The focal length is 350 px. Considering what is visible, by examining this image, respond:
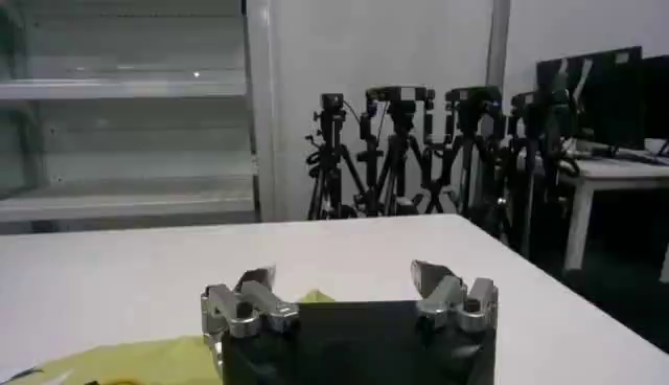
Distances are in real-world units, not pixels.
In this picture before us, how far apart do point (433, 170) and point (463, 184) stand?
21.2 centimetres

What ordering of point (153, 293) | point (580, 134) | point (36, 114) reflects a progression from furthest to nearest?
point (580, 134), point (36, 114), point (153, 293)

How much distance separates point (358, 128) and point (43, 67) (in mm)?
1284

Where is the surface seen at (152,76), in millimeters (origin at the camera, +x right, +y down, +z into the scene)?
(-750, -490, 1379)

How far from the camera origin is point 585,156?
60.63 inches

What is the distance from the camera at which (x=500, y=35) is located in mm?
1644

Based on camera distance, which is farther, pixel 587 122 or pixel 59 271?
pixel 587 122

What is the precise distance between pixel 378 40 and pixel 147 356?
1.594 metres

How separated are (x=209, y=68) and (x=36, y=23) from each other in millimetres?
636

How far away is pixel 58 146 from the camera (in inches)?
53.70

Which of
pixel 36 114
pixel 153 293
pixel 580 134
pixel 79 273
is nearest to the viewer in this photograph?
pixel 153 293

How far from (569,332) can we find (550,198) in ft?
3.443

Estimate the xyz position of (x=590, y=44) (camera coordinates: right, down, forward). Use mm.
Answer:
(1252, -769, 1706)

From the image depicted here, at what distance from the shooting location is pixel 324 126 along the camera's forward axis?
3.979 ft

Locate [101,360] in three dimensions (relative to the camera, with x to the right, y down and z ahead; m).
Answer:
(-0.223, 0.151, 0.322)

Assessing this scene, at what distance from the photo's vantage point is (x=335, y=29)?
1564mm

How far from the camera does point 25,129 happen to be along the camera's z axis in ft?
4.307

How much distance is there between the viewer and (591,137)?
4.759ft

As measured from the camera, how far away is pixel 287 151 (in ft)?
5.356

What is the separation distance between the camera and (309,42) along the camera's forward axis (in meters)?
1.560

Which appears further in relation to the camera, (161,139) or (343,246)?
(161,139)

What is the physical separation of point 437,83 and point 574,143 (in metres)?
0.701
